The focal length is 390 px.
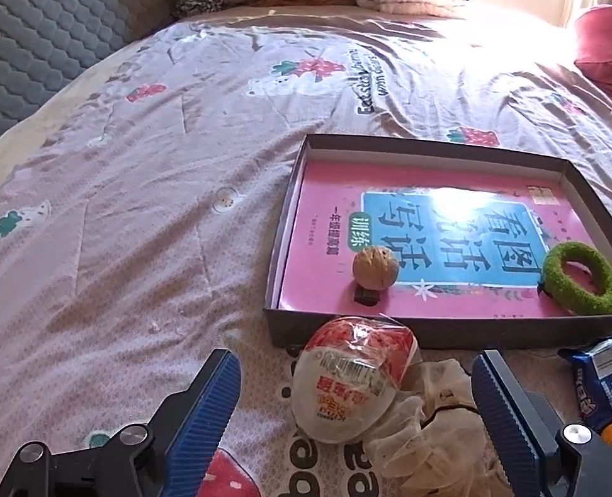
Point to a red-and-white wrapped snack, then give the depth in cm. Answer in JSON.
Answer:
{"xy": [350, 378], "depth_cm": 17.8}

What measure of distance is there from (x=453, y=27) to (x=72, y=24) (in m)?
0.950

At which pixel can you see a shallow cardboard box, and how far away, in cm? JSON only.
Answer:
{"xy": [611, 224], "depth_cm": 28.5}

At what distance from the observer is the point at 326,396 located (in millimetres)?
178

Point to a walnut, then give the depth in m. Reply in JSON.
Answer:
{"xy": [376, 267], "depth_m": 0.261}

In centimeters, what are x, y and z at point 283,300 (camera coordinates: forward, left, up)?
(27.1, 1.6, -3.6)

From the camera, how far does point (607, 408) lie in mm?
171

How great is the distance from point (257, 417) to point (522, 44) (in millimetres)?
1014

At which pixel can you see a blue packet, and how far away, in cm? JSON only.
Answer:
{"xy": [611, 378], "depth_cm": 18.0}

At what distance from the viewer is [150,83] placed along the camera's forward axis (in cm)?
56.4

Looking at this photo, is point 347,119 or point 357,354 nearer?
point 357,354

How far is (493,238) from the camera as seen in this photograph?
31.2 centimetres

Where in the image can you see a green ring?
[580, 277]

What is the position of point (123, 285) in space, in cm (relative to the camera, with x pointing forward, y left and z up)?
(28.3, 14.5, -2.8)

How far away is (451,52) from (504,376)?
75.6cm

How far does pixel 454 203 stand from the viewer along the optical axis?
0.348 metres

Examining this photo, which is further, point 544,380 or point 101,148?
point 101,148

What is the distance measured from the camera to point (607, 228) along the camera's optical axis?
289 mm

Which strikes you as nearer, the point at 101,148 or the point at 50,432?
the point at 50,432

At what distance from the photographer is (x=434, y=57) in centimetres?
64.1

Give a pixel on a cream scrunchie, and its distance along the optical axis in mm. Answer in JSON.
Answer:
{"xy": [442, 444], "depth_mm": 149}

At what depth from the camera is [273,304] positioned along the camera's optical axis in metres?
0.250

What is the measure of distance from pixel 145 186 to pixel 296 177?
0.157 m
